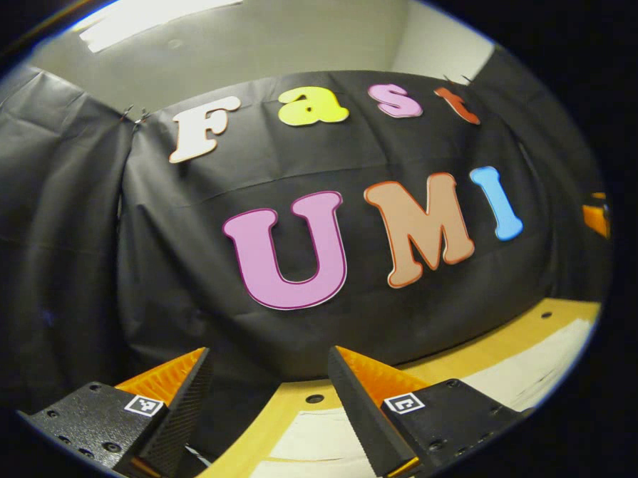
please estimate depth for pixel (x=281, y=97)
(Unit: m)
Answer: ~0.788 m.
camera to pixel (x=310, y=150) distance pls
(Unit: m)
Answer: ~0.687 m.
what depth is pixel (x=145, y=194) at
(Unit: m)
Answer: ~0.653 m.
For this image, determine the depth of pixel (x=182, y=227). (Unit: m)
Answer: ~0.615 m.
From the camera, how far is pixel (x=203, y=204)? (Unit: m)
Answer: ~0.642 m.
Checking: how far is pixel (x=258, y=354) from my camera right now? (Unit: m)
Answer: ~0.572 m.
